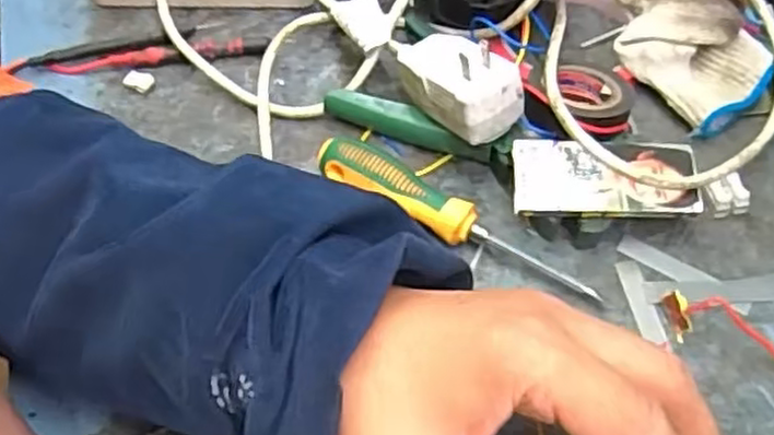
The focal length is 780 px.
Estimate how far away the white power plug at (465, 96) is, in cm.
40.5
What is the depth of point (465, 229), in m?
0.375
